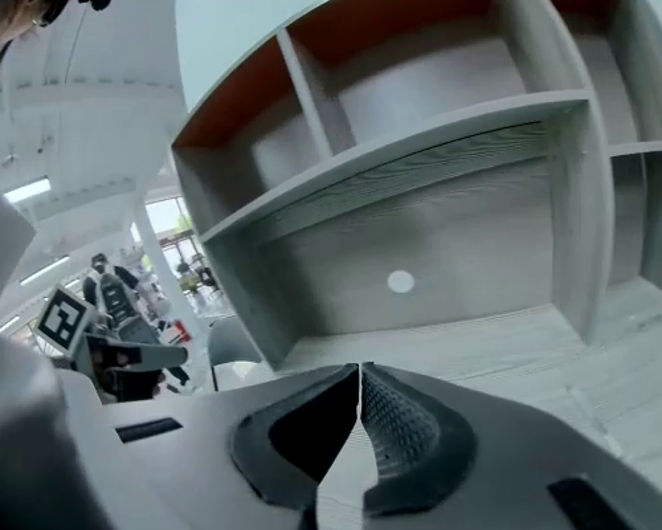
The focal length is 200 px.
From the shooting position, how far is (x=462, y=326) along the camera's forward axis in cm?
33.1

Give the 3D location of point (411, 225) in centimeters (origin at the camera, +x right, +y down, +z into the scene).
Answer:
(14.0, -6.9, 32.8)

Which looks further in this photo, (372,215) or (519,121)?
(372,215)

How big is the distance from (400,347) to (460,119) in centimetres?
37.7

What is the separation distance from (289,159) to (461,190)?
327mm

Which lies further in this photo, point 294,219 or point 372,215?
point 294,219

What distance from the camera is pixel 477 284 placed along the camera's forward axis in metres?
0.31

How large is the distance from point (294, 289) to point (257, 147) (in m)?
0.34

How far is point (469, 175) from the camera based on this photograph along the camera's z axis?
25.1 centimetres

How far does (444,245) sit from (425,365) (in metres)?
0.21

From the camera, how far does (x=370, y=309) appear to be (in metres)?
0.43

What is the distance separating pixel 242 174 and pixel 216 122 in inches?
5.06

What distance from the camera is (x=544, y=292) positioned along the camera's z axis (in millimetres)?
248

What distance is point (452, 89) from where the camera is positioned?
212 mm

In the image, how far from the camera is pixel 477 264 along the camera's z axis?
0.30 metres

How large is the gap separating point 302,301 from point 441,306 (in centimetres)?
32.9

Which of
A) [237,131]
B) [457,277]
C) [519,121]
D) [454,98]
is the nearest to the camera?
[519,121]

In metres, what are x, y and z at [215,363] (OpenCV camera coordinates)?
(-0.515, 0.423, 0.780)

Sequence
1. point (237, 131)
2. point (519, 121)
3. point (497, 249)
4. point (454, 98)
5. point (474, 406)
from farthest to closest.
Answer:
1. point (237, 131)
2. point (497, 249)
3. point (454, 98)
4. point (519, 121)
5. point (474, 406)

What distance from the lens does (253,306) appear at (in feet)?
1.46

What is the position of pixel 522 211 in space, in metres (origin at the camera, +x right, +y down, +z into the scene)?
(0.308, -0.090, 0.231)

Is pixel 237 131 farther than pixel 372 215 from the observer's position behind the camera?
Yes

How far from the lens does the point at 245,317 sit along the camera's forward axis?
420 millimetres
